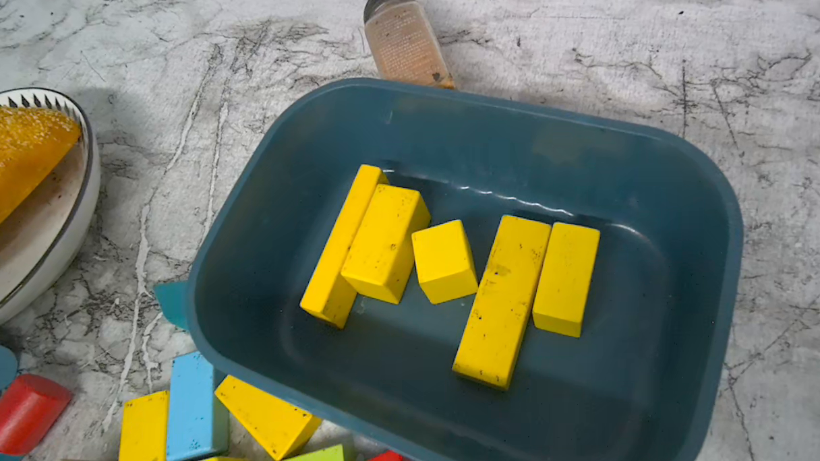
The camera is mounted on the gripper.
Turn this picture through a full turn: is the teal bin near column 580, row 443 then on the left or right of it? right
Suppose a robot must pull the teal bin near column 580, row 443, not push it, so it ends up further off-centre in the image. Which side of the teal bin near column 580, row 443 should the gripper hold, right or left? right
If a slot were just wide enough for the teal bin near column 580, row 443 to pass through, could the yellow block near column 504, row 300 pass through it too? yes
